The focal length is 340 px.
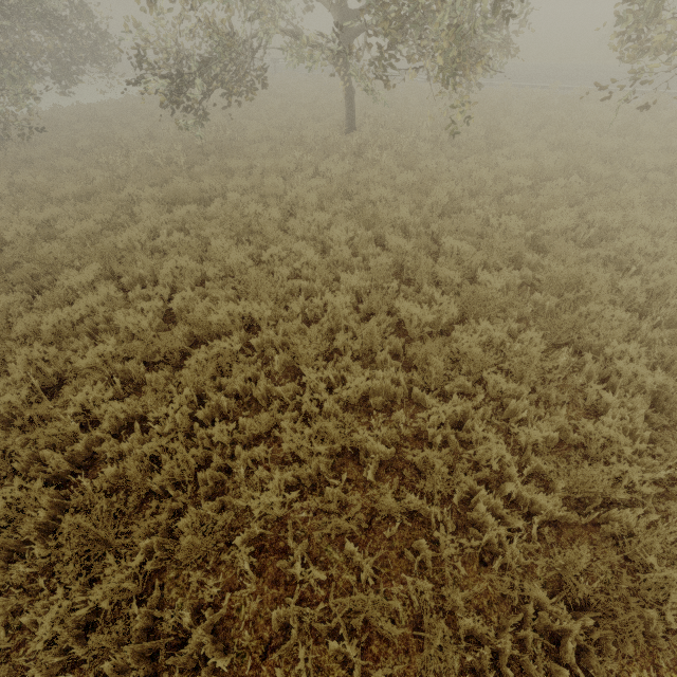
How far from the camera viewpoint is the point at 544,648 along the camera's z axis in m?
2.94

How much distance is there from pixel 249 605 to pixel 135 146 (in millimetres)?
14851

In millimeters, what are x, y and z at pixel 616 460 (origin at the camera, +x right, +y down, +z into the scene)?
(2967, 1306, 3617)

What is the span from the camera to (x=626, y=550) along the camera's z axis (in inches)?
132

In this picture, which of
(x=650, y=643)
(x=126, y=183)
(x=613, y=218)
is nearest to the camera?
(x=650, y=643)

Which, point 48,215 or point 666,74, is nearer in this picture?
point 48,215

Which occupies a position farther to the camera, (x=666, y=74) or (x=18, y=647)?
(x=666, y=74)

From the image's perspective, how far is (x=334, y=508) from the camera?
12.5 feet

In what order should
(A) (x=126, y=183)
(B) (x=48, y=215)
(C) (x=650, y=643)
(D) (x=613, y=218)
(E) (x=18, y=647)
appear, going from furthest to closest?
(A) (x=126, y=183) → (B) (x=48, y=215) → (D) (x=613, y=218) → (E) (x=18, y=647) → (C) (x=650, y=643)

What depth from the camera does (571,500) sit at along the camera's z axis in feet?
12.3

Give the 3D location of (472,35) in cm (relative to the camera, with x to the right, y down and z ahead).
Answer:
(269, -609, 680)

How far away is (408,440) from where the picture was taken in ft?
14.4

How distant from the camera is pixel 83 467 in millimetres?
4391

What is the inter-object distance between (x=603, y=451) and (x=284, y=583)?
3.80 m

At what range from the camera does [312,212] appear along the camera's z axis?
8445 millimetres

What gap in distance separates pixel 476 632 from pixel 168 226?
9.58 metres

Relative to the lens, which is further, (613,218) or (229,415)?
(613,218)

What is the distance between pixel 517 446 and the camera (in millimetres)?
4195

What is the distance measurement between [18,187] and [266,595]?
14797 millimetres

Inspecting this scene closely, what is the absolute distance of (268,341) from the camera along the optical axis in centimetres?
568

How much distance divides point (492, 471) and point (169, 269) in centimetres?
652

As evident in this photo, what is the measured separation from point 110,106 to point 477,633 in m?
27.6

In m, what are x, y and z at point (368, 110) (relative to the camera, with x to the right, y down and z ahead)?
(1.34, -10.11, 15.02)
